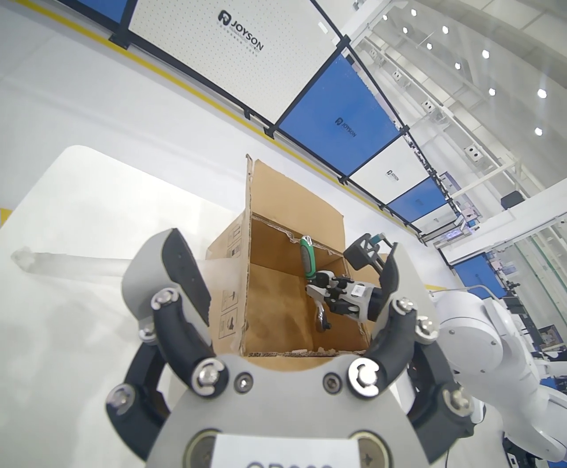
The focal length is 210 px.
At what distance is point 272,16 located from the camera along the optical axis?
5.234ft

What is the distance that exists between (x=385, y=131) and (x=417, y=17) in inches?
195.46

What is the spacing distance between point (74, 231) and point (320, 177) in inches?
109.01

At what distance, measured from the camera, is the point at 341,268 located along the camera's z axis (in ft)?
1.77

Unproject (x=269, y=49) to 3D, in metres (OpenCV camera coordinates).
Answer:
(-0.170, -1.631, 1.796)

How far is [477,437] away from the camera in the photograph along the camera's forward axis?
2219mm

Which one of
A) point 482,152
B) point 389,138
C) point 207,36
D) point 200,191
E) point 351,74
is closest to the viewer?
point 200,191

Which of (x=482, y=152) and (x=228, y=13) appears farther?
(x=482, y=152)

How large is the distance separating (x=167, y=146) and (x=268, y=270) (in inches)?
51.04

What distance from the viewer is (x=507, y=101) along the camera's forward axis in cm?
505.5

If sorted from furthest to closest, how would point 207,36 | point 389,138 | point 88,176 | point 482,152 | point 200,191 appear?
point 482,152, point 389,138, point 207,36, point 200,191, point 88,176

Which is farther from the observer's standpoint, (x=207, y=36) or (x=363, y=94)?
(x=363, y=94)

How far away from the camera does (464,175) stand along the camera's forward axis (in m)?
5.58

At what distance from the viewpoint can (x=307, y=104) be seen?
227.5cm

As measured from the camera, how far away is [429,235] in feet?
17.16

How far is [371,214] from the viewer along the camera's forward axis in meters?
3.57

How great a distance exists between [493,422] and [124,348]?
4.99 m

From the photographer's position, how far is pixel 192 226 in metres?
0.47

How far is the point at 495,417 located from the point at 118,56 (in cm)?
648.2

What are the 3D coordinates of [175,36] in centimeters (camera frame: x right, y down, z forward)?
(-92.6, -161.1, 160.5)

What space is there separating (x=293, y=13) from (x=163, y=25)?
1.03 meters

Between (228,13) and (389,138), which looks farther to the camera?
(389,138)

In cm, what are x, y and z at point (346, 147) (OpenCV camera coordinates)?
(77.5, -117.5, 284.6)
